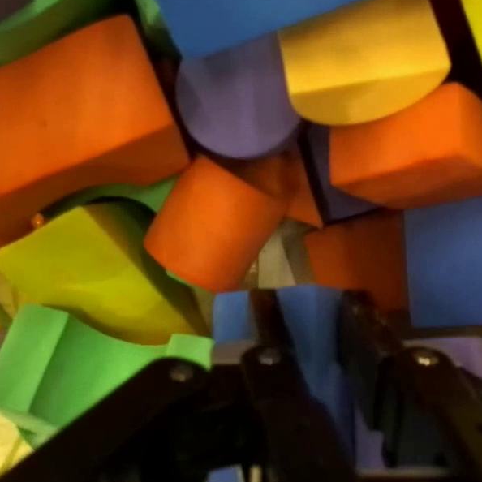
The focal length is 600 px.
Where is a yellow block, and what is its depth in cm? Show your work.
Location: (366, 61)
Opposite edges: (288, 86), (440, 35)
Span in the image = √((440 - 288)² + (86 - 35)²) = 160 px
True span ≈ 3.7 cm
Distance from the camera = focal length · true span / span in the image = 600 · 3.7 / 160 = 13.9 cm
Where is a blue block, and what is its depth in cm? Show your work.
Location: (460, 231)
Opposite edges: (466, 200), (473, 324)
Span in the image = √((473 - 466)² + (324 - 200)²) = 124 px
True span ≈ 3.6 cm
Distance from the camera = focal length · true span / span in the image = 600 · 3.6 / 124 = 17.4 cm
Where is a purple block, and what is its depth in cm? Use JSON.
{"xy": [240, 118], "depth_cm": 16.9}
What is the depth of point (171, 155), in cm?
17.6
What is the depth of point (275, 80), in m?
0.166
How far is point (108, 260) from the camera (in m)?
0.193
